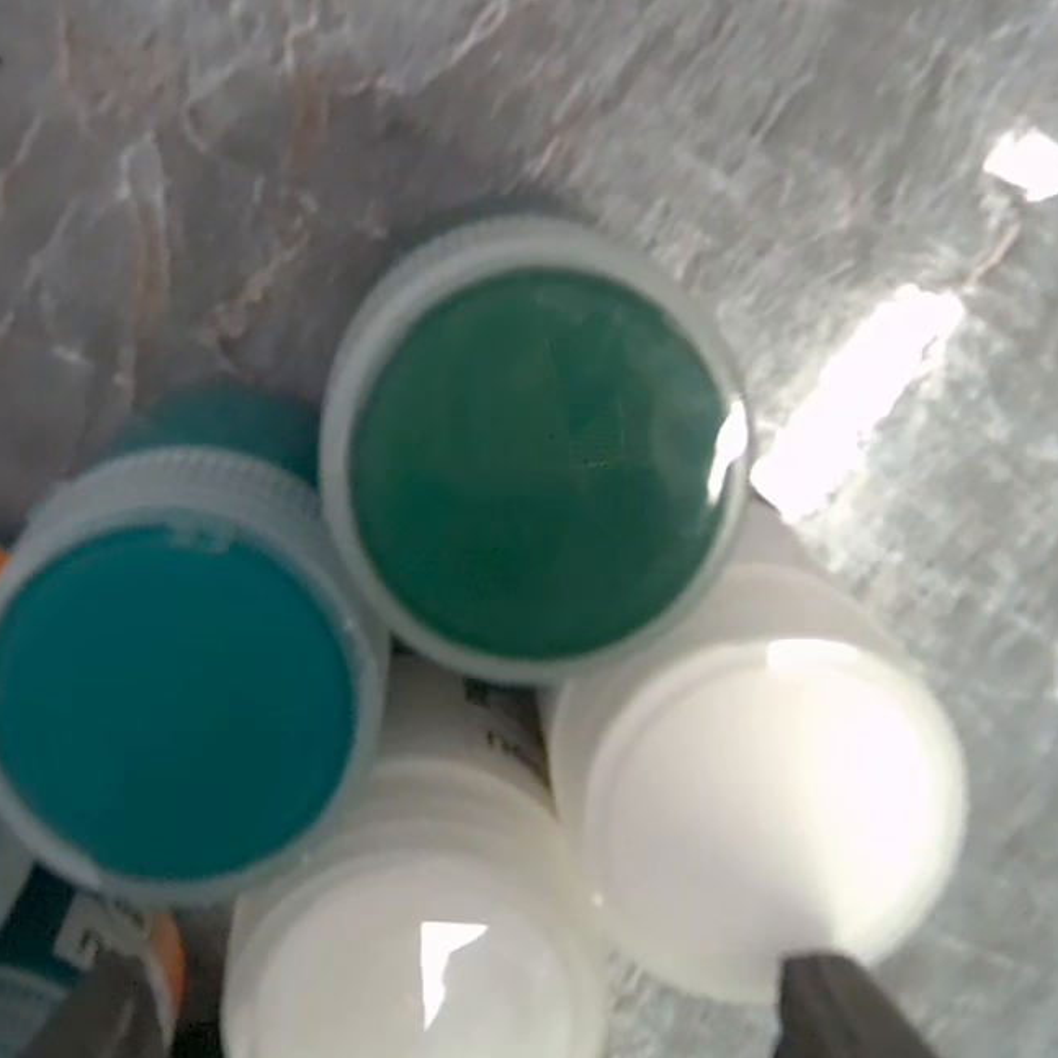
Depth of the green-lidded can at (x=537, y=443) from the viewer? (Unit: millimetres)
The camera is 82 mm from the green-lidded can at (x=537, y=443).
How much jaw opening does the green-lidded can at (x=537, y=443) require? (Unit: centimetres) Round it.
3 cm or so.
